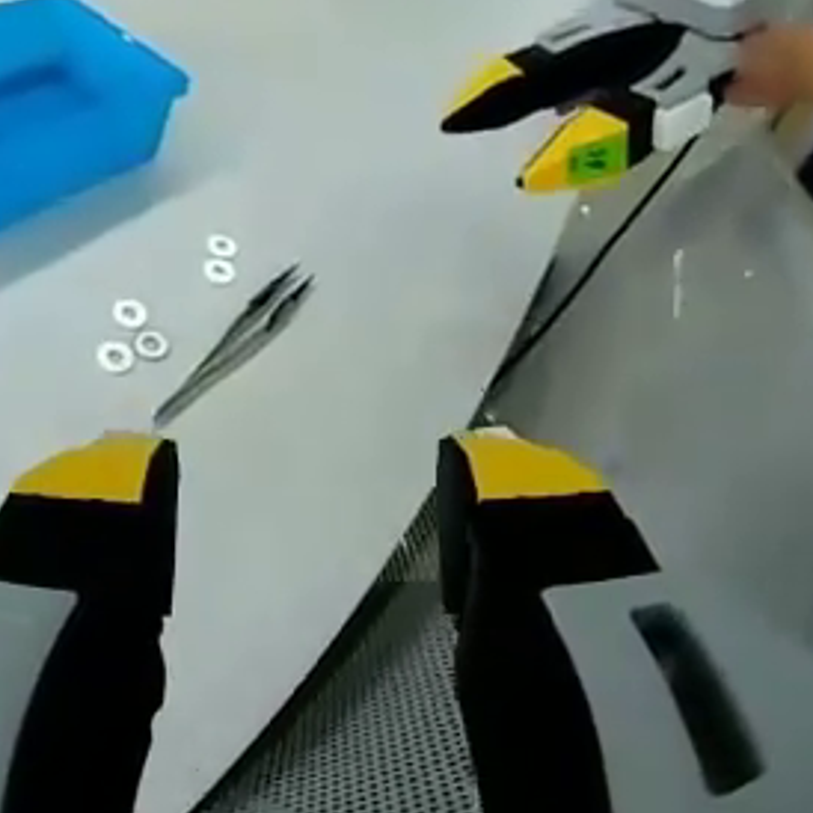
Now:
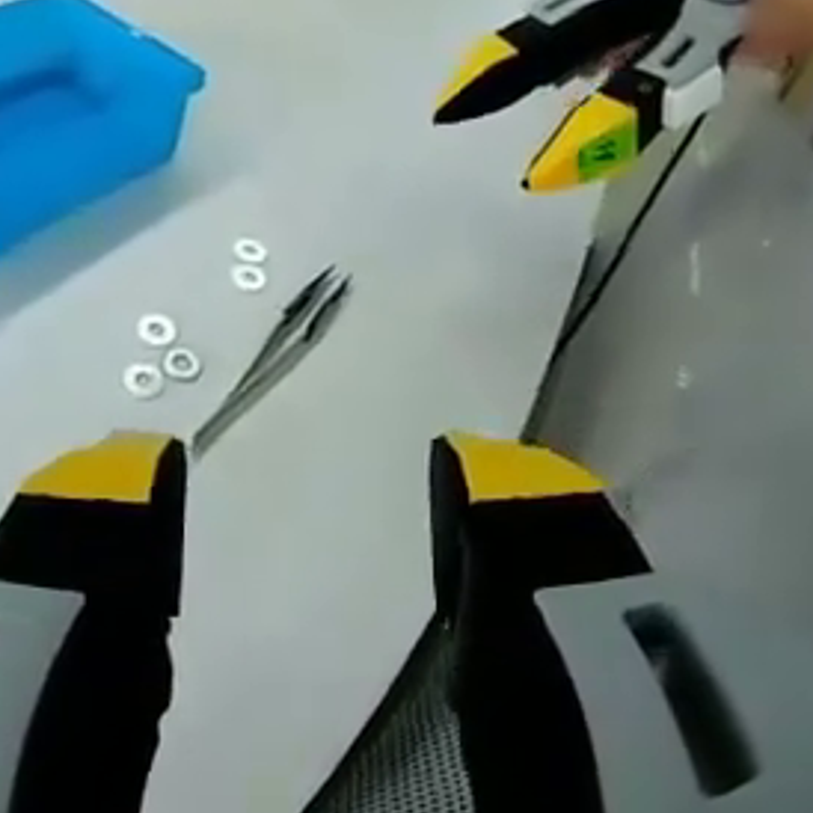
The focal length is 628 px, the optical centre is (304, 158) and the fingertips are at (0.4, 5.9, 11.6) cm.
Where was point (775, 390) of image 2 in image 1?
[727, 397]
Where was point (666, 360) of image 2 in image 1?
[628, 362]
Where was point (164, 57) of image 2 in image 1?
[151, 62]
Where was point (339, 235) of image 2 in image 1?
[310, 237]
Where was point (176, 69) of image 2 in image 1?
[162, 74]
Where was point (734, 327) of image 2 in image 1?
[699, 337]
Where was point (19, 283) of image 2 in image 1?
[7, 262]
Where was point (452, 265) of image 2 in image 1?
[421, 271]
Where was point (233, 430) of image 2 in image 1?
[194, 407]
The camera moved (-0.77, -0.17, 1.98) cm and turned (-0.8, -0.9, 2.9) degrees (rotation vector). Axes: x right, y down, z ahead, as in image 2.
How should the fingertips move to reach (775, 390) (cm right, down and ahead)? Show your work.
Same point in image 1: (727, 397)
Lens distortion: too large to triangulate
Estimated depth ≈ 19.9 cm
Right of the camera ≈ 20.2 cm
Down from the camera ≈ 9.9 cm
From the fingertips = (right, down, depth) - fingertips = (20.2, 9.9, 19.9) - (0.4, 5.9, 11.6) = (19.8, 4.0, 8.3) cm
Is that point where the fingertips would close? no
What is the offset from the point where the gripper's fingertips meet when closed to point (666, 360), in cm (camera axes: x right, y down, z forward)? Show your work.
Same point in image 1: (628, 362)
Lens distortion: too large to triangulate
Estimated depth ≈ 27.5 cm
Right of the camera ≈ 18.8 cm
Down from the camera ≈ 10.5 cm
From the fingertips = (right, down, depth) - fingertips = (18.8, 10.5, 27.5) - (0.4, 5.9, 11.6) = (18.4, 4.6, 15.9) cm
Is that point where the fingertips would close? no
